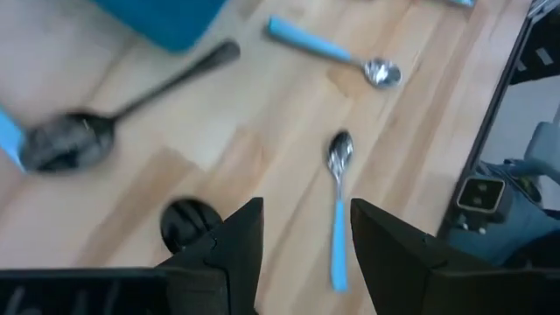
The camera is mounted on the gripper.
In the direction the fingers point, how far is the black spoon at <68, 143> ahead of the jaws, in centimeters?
about 7.1 cm
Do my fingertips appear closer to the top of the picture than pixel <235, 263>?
yes
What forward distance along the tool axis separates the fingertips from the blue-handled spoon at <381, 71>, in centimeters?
about 21.9 cm
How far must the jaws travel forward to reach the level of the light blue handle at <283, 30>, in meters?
about 0.179 m
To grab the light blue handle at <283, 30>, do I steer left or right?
left
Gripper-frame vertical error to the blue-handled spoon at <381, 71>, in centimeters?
4.2 cm up
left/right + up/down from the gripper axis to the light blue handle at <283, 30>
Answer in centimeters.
1.0 cm to the left, then 7.8 cm up
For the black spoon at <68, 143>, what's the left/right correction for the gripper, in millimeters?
144 mm to the left
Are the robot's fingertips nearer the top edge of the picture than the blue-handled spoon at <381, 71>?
no
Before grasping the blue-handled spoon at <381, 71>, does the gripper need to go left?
no
